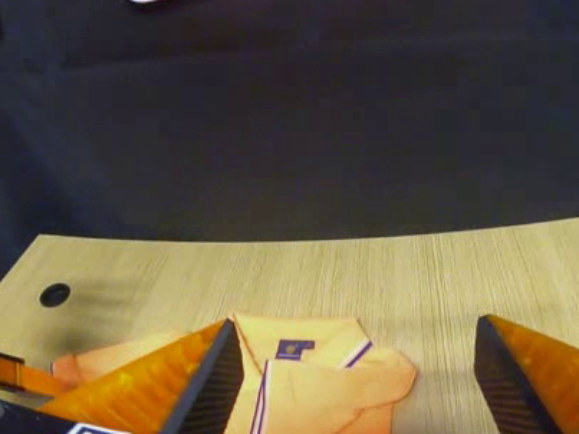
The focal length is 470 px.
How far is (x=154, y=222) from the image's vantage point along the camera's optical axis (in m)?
0.664

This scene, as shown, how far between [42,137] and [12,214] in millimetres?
254

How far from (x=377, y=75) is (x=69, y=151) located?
1.409 feet

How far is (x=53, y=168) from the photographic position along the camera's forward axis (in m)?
0.619

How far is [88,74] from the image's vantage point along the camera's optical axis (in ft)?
1.580

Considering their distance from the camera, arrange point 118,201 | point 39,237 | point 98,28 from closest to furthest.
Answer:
point 98,28 → point 118,201 → point 39,237

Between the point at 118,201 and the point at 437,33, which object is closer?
the point at 437,33

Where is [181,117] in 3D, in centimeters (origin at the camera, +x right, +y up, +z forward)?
(-12.5, 12.4, 50.6)

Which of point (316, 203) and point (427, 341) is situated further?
point (316, 203)

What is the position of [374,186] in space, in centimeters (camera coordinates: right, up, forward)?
(9.9, 4.0, 53.6)

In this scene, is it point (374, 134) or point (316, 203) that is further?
point (316, 203)

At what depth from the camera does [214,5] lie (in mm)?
385

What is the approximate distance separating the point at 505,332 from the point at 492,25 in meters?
0.337

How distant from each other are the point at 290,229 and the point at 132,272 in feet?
0.796

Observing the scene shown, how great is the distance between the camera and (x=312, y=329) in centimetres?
49.5

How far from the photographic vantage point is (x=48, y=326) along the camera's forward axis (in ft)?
1.868

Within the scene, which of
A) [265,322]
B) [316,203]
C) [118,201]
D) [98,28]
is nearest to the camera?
[98,28]

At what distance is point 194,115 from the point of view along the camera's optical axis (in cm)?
50.0

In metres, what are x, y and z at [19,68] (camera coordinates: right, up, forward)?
(-0.356, 0.194, 0.495)

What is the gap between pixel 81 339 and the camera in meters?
0.544

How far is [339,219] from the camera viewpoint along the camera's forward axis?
0.592 metres

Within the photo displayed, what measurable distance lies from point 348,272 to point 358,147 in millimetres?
180

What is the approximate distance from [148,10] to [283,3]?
141 millimetres
